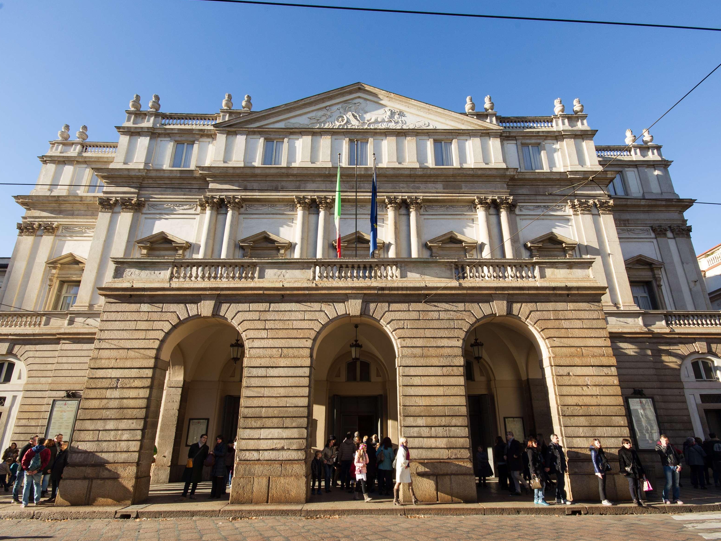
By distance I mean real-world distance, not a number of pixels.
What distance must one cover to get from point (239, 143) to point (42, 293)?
498 inches

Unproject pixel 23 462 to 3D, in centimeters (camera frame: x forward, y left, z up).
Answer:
(1221, 869, -495)

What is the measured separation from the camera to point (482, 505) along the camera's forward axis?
1132 centimetres

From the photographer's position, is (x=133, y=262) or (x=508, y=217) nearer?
(x=133, y=262)

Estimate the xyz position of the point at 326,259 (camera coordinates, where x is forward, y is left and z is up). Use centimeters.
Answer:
(1451, 107, 37)

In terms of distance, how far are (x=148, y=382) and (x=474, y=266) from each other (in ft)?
32.9

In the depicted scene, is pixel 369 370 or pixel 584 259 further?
pixel 369 370

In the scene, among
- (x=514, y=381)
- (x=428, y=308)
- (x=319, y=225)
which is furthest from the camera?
(x=319, y=225)

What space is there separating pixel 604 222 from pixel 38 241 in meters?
30.0

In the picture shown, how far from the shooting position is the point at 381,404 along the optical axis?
783 inches

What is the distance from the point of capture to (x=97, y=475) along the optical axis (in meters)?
12.1

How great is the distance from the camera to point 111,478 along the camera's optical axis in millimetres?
12074

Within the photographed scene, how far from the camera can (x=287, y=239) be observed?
73.9 feet

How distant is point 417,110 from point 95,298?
18.9 metres

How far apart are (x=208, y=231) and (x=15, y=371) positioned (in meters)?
10.4

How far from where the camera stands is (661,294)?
23.9 metres

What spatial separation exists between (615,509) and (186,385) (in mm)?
15107

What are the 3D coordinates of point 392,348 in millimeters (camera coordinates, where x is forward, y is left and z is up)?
(18342, -1274, -3085)

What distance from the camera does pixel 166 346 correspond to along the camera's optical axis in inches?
543

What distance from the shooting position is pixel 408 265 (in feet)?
46.5

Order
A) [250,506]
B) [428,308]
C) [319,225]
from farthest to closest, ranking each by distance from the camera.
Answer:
[319,225]
[428,308]
[250,506]

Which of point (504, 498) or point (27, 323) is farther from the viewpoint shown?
point (27, 323)

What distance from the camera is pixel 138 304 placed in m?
13.7
